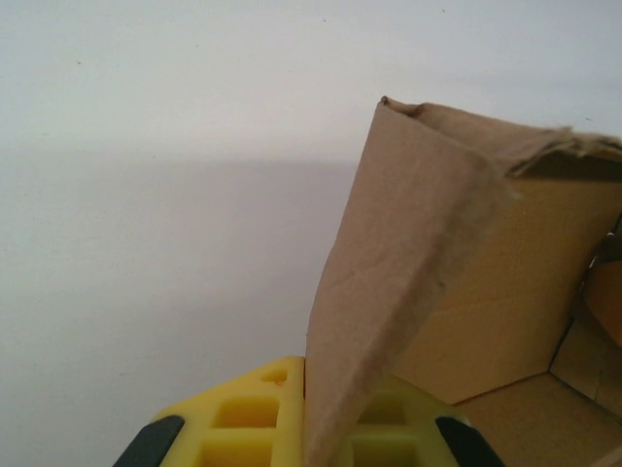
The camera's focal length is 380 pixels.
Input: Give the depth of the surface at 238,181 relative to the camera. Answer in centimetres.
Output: Approx. 21.3 cm.
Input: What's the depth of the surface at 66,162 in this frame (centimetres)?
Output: Approx. 20.0 cm.
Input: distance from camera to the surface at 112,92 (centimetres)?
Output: Approx. 23.3 cm.
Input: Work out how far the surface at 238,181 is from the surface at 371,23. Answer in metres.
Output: Approx. 0.218 m.
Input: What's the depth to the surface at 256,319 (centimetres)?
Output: Approx. 17.3 cm.
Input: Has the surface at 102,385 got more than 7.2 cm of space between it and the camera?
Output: Yes.
